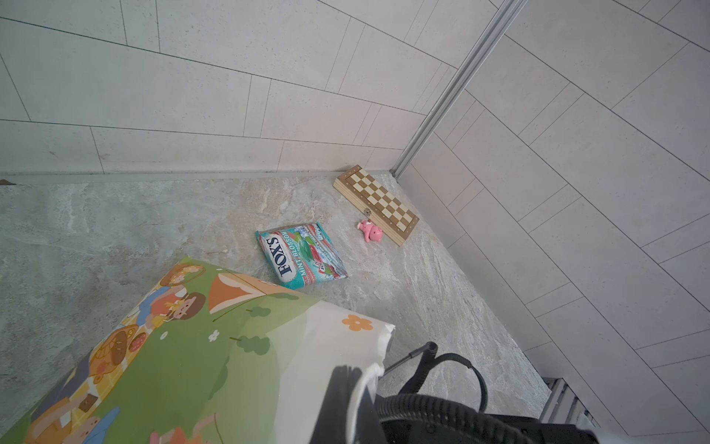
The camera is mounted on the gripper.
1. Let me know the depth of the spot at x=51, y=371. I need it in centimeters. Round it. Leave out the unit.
27
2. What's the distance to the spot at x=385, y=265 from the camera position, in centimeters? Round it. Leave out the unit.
60
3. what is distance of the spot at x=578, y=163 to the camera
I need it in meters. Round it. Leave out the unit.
0.57
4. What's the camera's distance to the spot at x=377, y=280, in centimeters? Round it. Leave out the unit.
56
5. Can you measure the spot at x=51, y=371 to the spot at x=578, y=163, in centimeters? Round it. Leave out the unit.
96
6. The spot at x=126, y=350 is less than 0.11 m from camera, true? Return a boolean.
false
